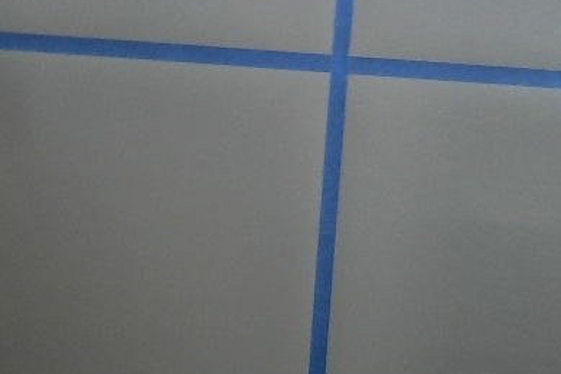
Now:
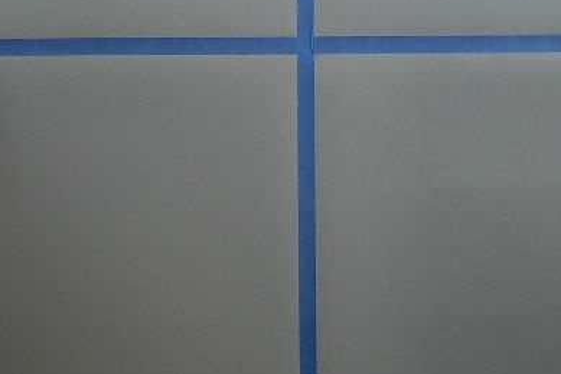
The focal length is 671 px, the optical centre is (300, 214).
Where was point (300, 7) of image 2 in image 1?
[337, 25]
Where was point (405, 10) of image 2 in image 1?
[445, 36]
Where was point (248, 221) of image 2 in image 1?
[267, 240]
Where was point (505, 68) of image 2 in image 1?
[542, 104]
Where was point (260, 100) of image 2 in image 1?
[288, 117]
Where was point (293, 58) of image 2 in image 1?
[326, 76]
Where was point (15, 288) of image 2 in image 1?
[26, 289]
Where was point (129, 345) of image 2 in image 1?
[137, 355]
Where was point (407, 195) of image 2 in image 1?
[430, 226]
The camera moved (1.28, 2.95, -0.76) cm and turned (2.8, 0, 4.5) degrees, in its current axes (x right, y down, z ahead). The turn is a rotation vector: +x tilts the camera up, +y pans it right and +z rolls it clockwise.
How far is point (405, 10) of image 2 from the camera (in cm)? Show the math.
In image 1: (445, 36)
Lens distortion: small
Corrected for the turn = (445, 36) rotated by (-2.8, 0, -4.5) degrees = (430, 60)
Disparity in y = 60 - 10 = 50 px
Pixels from centre = 60 - 214 = -154 px
Depth = (focal length * move down - pixels from centre * move ahead) / disparity = (671 * 2.95 - (-154) * (-0.76)) / 50 = (1979.45 - 117.04) / 50 = 1862.41 / 50 = 37.2 cm
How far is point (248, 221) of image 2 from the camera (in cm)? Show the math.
In image 1: (267, 240)
Lens distortion: small
Corrected for the turn = (267, 240) rotated by (-2.8, 0, -4.5) degrees = (270, 275)
Disparity in y = 275 - 221 = 54 px
Pixels from centre = 275 - 214 = 61 px
Depth = (focal length * move down - pixels from centre * move ahead) / disparity = (671 * 2.95 - 61 * (-0.76)) / 54 = (1979.45 - (-46.36)) / 54 = 2025.81 / 54 = 37.5 cm
